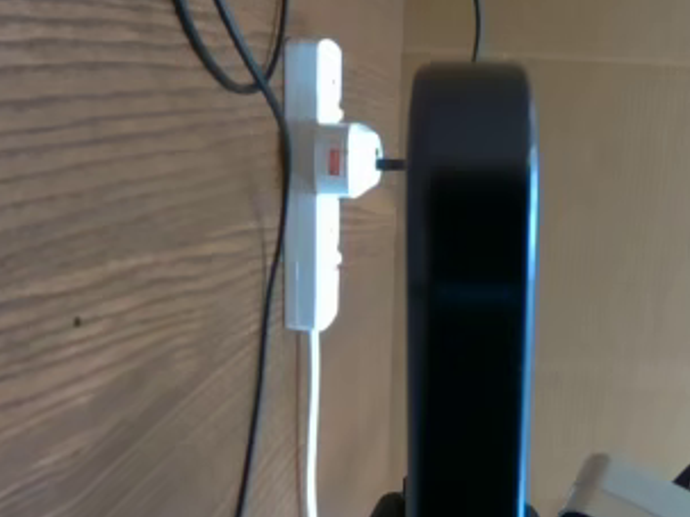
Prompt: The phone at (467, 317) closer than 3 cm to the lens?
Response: No

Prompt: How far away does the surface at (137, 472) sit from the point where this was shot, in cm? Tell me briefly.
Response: 36.7 cm from the camera.

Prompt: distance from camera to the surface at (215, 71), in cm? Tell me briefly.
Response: 41.2 cm, roughly.

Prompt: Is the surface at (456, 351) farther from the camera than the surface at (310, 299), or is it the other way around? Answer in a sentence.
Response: The surface at (310, 299) is the farther one.

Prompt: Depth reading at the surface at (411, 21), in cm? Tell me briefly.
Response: About 89.9 cm.

